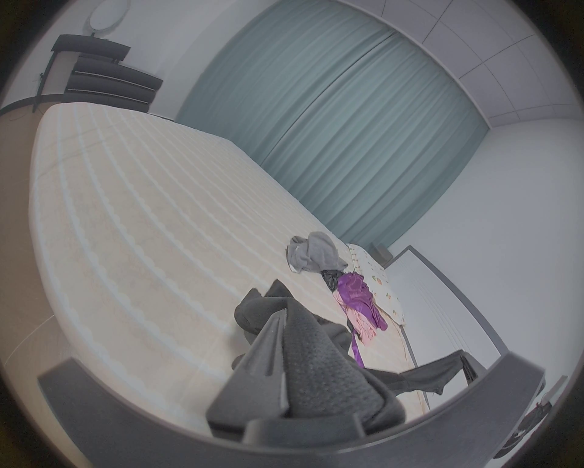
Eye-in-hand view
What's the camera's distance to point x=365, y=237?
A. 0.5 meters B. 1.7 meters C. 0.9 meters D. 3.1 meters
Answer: B. 1.7 meters
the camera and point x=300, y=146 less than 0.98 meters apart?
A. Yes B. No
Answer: B. No
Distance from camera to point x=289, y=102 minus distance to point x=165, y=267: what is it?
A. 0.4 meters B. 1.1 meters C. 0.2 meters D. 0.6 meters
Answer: B. 1.1 meters
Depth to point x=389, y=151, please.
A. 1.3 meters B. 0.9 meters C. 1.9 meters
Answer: A. 1.3 meters
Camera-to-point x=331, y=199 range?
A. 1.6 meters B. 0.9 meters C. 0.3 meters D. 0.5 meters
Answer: A. 1.6 meters
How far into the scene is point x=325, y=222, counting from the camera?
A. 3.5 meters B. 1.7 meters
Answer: B. 1.7 meters
